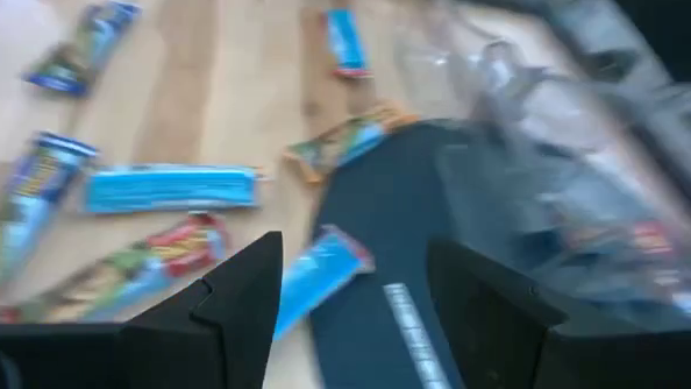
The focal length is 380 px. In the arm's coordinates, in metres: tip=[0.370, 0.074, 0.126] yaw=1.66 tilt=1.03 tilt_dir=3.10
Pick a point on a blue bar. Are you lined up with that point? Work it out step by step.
Blue bar: pixel (319, 266)
Spot straight below the gripper: (286, 360)
Error right in the image: about 0.015 m
Error up in the image: about 0.053 m
Image right, in the arm's axes = (cos(yaw), sin(yaw)) = (cos(1.66), sin(1.66)) = (-0.089, 0.996)
Image up, in the arm's axes = (-sin(yaw), cos(yaw)) = (-0.996, -0.089)
Move = error right * image right + error up * image up = 0.015 * (-0.089, 0.996) + 0.053 * (-0.996, -0.089) = (-0.054, 0.010) m
Goal = tip + move = (0.370, 0.074) + (-0.054, 0.010) = (0.316, 0.084) m
Length of the move = sqrt((-0.054)^2 + 0.010^2) = 0.055 m
Lined up (within 0.02 m)? 0.055 >= 0.02, so no
